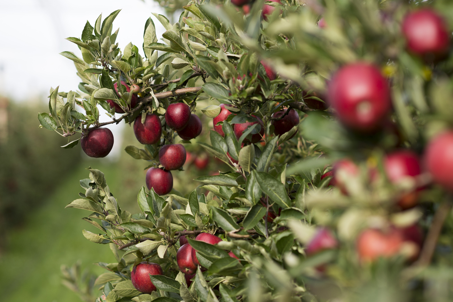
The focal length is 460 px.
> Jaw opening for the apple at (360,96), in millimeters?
around 78 mm
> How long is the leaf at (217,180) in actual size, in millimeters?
around 80 mm
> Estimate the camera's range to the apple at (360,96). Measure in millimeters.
around 508 mm
